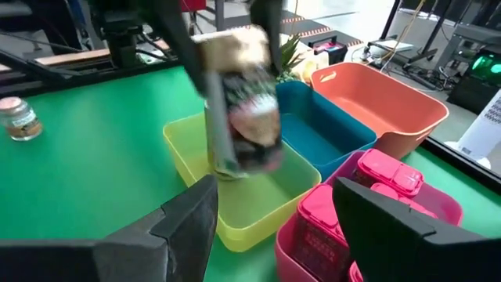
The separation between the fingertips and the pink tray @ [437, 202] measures 26.6 centimetres.
